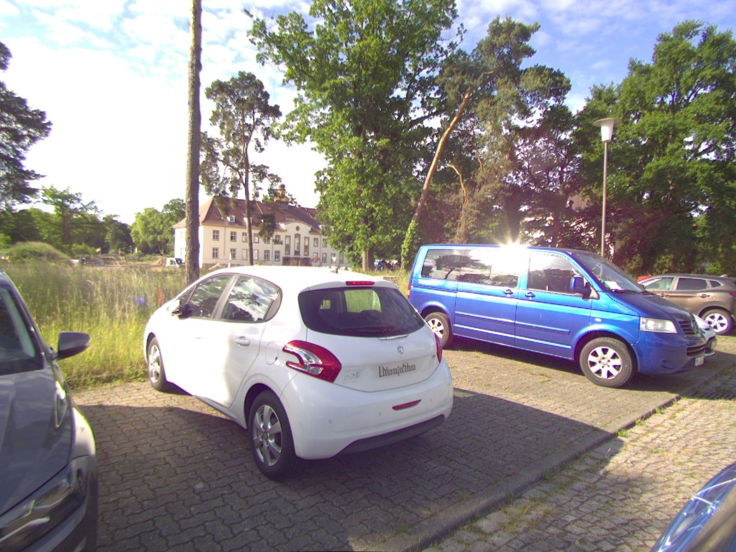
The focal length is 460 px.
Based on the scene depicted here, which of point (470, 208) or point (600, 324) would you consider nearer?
point (600, 324)

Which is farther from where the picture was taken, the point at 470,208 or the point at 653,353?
the point at 470,208

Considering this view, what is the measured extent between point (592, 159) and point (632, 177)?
471 cm

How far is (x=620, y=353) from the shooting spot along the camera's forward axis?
656 cm

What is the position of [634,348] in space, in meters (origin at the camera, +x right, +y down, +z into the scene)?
(3.64, 0.96, 6.52)

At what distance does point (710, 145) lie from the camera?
4919 cm

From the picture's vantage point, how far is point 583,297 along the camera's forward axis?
271 inches

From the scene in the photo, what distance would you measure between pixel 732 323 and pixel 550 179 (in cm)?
3489

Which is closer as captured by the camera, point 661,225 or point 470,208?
point 470,208

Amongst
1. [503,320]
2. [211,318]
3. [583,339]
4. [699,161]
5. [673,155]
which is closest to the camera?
[211,318]

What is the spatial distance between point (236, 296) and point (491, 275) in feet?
16.6

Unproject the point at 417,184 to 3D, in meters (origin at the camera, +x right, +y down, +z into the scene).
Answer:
(4.09, -7.33, 38.15)

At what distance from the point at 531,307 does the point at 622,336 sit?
128 cm

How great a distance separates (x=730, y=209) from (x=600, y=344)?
167 feet

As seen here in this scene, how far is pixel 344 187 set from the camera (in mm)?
41072

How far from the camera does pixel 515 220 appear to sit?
45050 millimetres

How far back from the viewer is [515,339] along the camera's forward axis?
7.63 meters

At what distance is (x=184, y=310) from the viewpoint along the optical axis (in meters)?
4.58

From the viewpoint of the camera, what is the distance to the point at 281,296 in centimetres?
355

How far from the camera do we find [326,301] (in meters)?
3.46

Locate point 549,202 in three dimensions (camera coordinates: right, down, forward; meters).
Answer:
(18.25, -7.13, 47.20)

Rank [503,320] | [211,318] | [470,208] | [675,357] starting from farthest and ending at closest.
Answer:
[470,208] > [503,320] > [675,357] > [211,318]

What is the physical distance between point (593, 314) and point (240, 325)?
524cm
